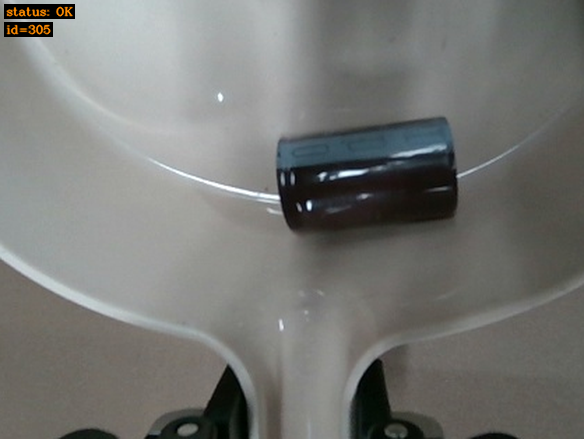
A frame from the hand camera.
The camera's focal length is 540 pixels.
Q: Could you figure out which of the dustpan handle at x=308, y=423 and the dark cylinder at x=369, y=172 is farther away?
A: the dark cylinder
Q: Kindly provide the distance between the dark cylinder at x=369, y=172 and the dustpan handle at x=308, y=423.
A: 0.077 metres
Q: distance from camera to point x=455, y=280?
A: 0.152 metres
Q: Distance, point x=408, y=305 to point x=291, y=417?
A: 0.044 metres
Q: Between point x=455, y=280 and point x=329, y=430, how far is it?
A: 0.053 metres
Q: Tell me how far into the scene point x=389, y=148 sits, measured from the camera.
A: 0.170 metres
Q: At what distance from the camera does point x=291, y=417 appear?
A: 0.144 metres
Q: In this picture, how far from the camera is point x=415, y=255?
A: 0.164 metres
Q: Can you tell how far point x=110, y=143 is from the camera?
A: 0.183 metres
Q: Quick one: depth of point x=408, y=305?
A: 0.151 metres
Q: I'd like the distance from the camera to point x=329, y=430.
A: 0.143 metres
